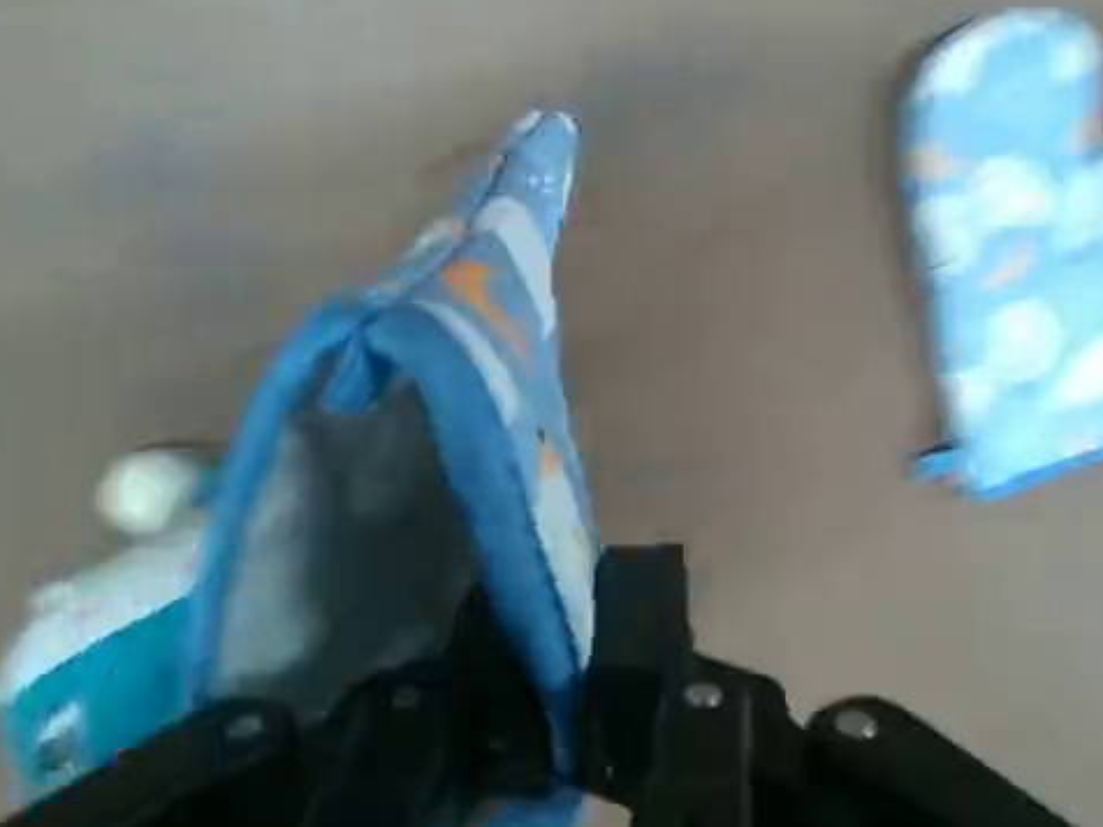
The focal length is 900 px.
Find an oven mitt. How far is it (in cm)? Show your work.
Pixel: (1046, 221)
Edges: (1008, 491), (1068, 15)
Apparent size = sqrt((1068 - 1008)^2 + (491 - 15)^2) = 480 px
Physical size ≈ 25.8 cm
Depth = focal length * physical size / apparent size = 900 * 25.8 / 480 = 48.4 cm
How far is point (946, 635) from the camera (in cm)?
55.7
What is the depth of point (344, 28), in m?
0.373
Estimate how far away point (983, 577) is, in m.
0.551
